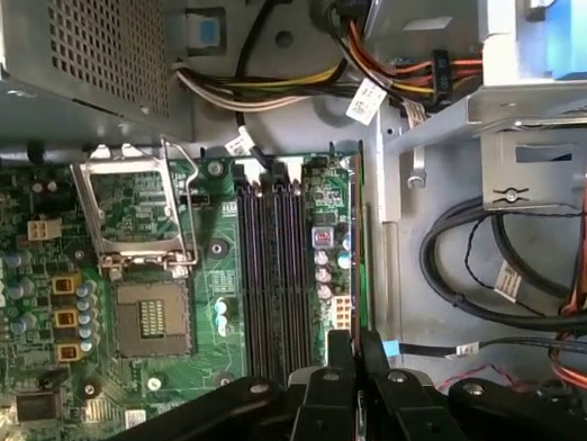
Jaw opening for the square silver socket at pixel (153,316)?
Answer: ~4.0 centimeters.
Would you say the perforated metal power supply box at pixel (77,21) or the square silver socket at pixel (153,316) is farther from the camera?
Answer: The square silver socket.
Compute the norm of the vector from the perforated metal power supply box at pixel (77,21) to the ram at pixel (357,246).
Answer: ~15.9 centimeters.
